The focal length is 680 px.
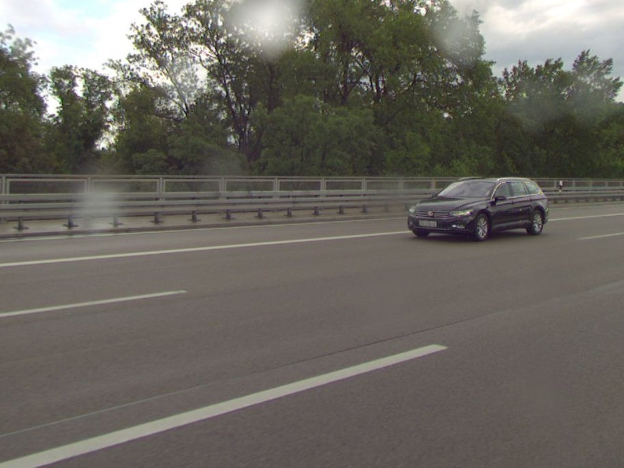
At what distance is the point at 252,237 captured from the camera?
1557 cm

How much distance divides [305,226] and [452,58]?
29.9 m

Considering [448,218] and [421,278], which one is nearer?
[421,278]

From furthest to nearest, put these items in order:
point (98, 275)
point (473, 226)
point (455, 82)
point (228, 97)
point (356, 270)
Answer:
point (228, 97)
point (455, 82)
point (473, 226)
point (356, 270)
point (98, 275)

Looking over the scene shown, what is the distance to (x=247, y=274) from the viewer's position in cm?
1003

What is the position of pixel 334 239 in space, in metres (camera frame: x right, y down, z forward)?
(0.49, 0.12, 15.36)

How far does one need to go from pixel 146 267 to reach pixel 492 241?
27.1 ft

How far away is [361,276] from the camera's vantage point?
9921 mm

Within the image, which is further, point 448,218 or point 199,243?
point 448,218

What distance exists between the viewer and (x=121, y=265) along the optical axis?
34.7 ft

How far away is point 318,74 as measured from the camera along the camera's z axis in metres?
42.2

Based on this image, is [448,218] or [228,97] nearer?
[448,218]

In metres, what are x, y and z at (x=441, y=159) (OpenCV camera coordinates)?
(8.80, -4.97, 47.04)

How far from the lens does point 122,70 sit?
48326 millimetres

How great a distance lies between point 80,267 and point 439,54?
1429 inches

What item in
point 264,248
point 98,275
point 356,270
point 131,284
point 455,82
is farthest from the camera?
point 455,82

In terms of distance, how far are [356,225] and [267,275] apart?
9.97 m

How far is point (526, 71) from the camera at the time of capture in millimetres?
52428

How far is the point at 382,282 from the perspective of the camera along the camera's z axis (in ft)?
31.1

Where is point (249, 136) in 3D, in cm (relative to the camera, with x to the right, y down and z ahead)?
(-505, -750, 5343)

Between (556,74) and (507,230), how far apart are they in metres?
35.2

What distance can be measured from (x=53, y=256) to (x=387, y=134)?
32.8 metres

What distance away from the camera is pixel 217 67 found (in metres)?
54.4
